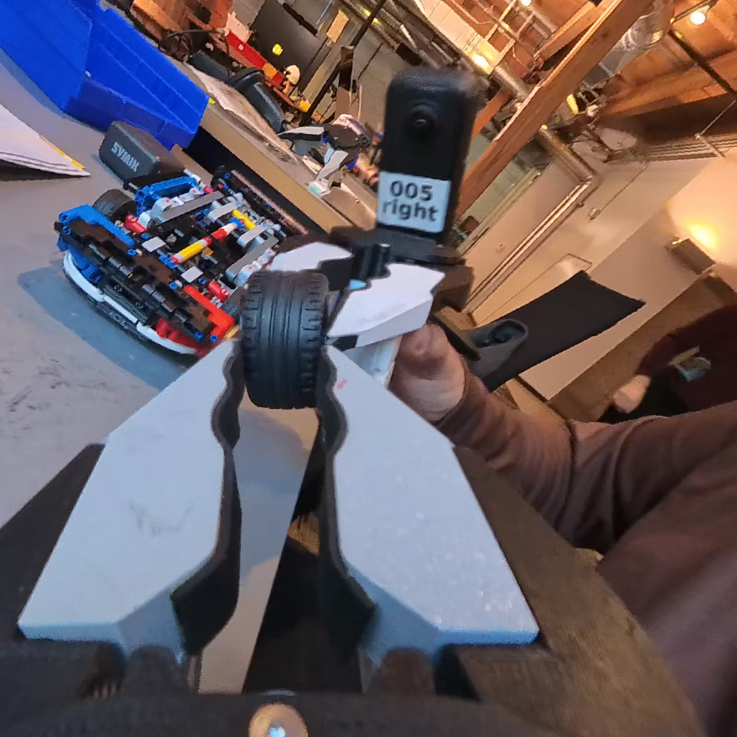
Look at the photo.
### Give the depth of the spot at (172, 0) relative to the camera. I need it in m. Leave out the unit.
1.429

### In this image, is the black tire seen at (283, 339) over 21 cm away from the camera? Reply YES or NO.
NO.

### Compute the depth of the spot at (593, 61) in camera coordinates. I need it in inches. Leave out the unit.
146.8

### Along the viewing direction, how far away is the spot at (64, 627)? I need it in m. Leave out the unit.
0.055

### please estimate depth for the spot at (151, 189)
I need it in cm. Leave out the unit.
35.6

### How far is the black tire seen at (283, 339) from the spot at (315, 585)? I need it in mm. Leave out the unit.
194

